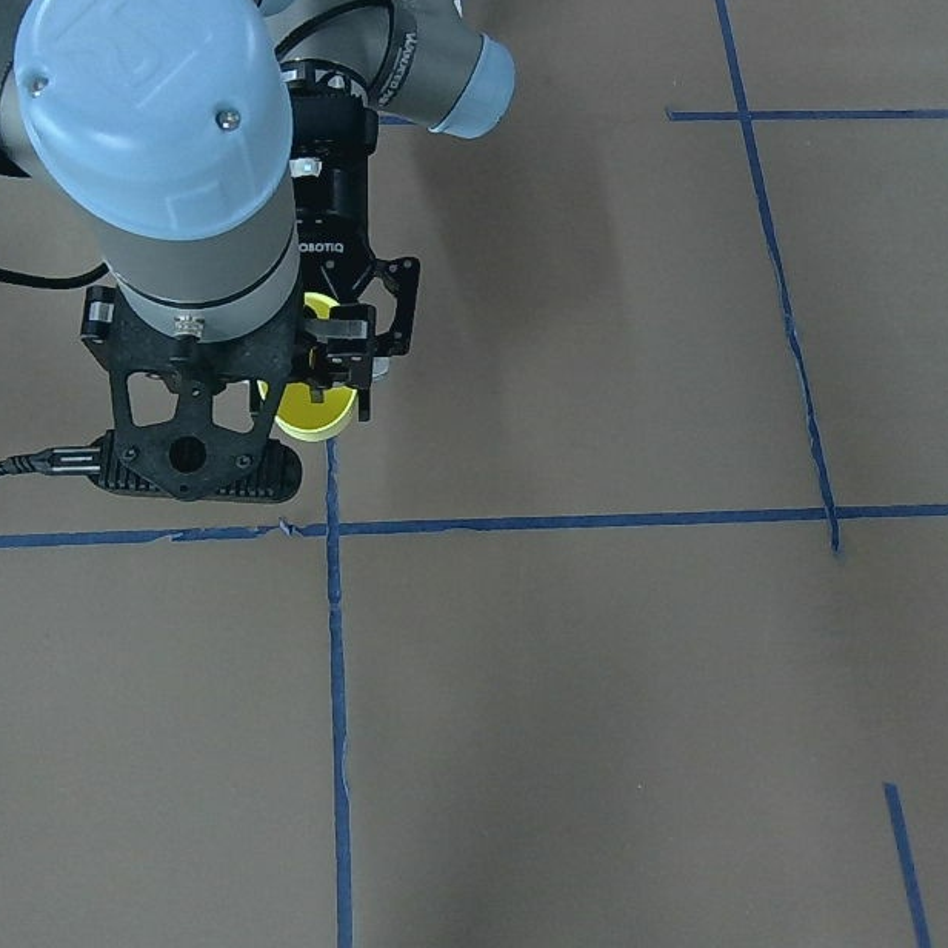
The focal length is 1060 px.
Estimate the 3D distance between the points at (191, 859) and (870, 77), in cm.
93.6
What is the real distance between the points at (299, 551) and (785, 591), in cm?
38.2
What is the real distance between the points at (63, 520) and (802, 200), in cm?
71.0
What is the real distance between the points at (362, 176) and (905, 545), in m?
0.525
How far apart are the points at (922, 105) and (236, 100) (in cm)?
94.1
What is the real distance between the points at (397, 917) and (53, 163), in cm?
59.0
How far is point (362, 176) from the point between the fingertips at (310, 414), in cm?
16.0
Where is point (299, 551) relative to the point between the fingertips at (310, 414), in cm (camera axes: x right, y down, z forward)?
-2.3, 10.8, 16.1
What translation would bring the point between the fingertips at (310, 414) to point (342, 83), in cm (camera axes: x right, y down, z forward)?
1.9, -21.4, 2.3
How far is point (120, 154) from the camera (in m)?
0.293
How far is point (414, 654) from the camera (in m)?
0.799
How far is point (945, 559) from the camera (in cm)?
84.7
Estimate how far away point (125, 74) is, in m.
0.295
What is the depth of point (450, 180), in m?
0.972
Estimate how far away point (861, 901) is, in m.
0.733
